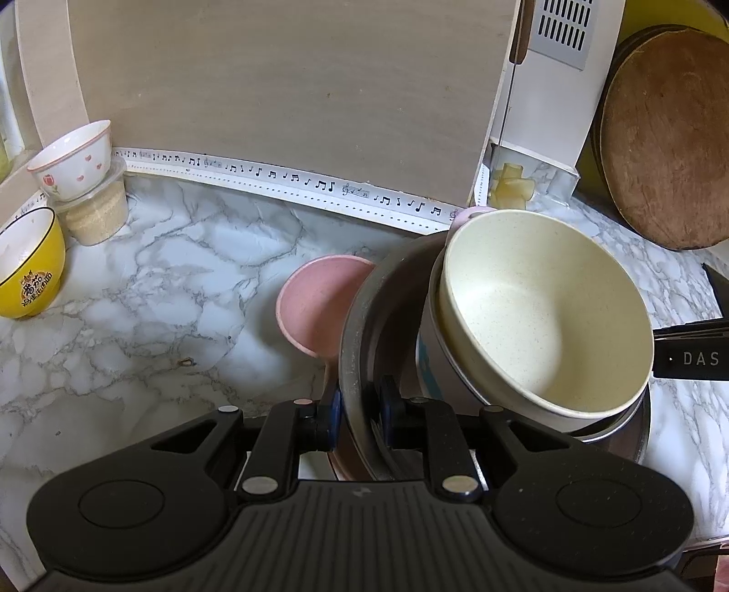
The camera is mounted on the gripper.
From where the picture was taken, the point at column 417, row 266 is about 7.0 in away.
Along the camera's viewing axis, the point at column 402, row 224 is 10.3 in out.
Measured from the camera, the point at column 352, row 222 is 11.0 in away.
The estimated depth of the point at column 633, row 167 from the camera is 13.2 in.
Between the point at column 201, row 82 and the point at column 401, row 43, the one closer to the camera is the point at column 401, row 43.
In this image, the depth of the point at column 366, row 92 is roughly 8.1 in.
The point at column 366, row 92 and the point at column 402, row 224 sit about 4.2 in from each other.
